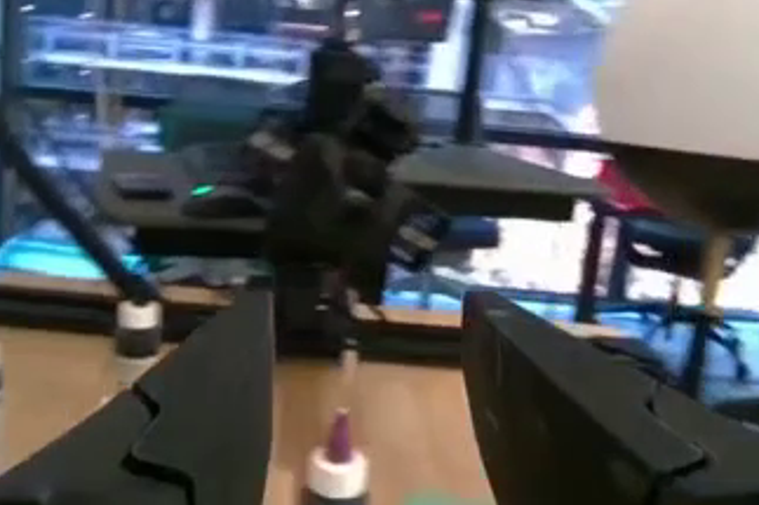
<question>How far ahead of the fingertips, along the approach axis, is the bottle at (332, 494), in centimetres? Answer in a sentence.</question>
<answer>Looking down the gripper's axis, the fingertips are behind the bottle at (332, 494) by 19.4 centimetres.</answer>
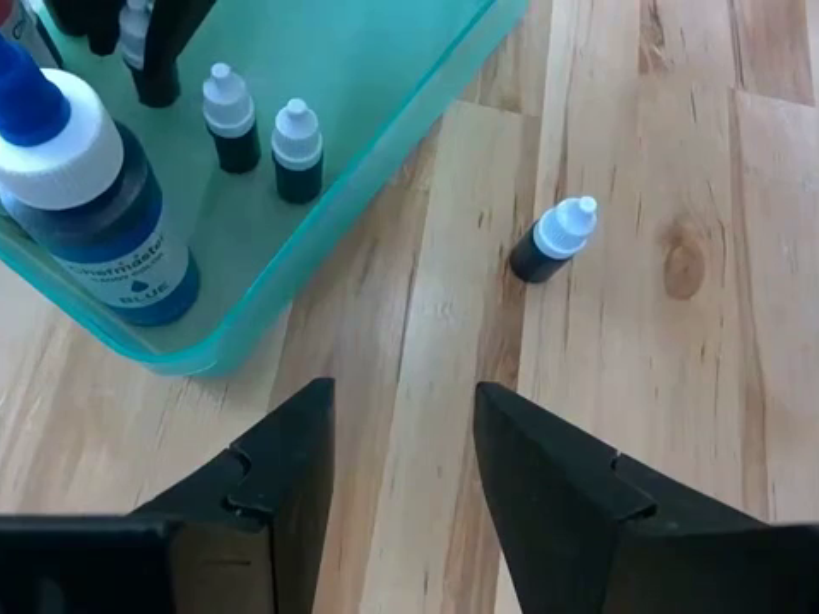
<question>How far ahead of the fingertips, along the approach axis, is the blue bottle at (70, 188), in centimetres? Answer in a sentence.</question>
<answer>Looking down the gripper's axis, the fingertips are behind the blue bottle at (70, 188) by 2.9 centimetres.</answer>
